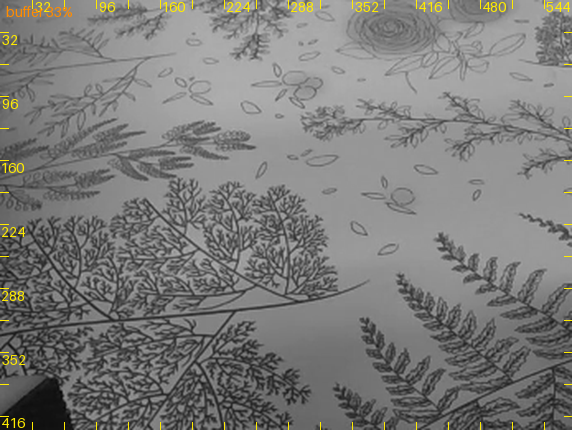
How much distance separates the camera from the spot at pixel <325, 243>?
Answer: 0.205 metres
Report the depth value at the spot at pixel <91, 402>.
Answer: 0.183 metres
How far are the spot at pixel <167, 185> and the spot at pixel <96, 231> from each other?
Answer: 0.027 metres
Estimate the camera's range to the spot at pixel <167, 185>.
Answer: 0.226 metres
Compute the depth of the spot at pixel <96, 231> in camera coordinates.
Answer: 0.217 metres
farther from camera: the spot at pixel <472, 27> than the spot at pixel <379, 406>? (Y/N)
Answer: Y
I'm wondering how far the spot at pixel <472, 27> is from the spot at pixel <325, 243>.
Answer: 0.126 metres
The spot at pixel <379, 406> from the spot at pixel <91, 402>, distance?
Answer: 0.076 metres
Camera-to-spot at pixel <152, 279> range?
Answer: 0.204 metres
